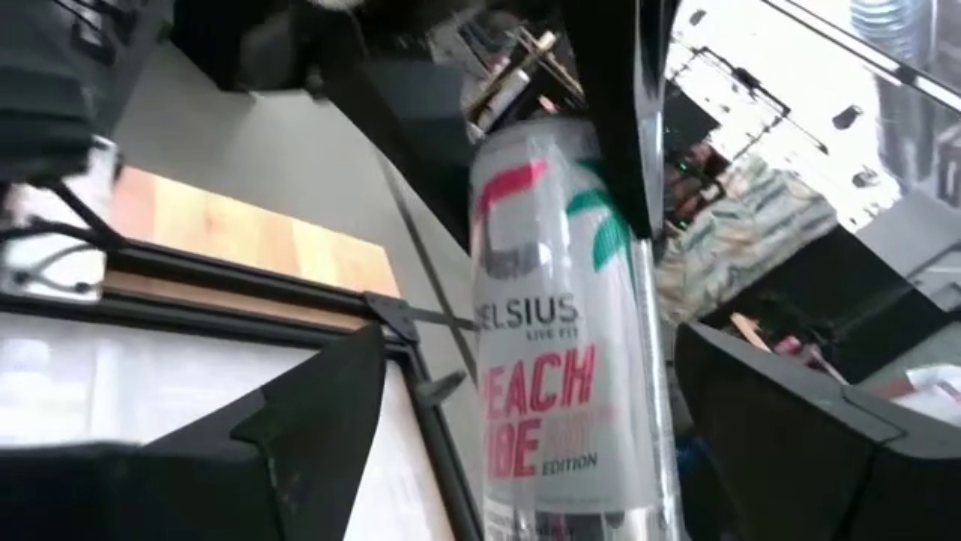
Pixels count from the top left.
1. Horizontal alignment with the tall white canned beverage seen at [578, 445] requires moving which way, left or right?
That's right.
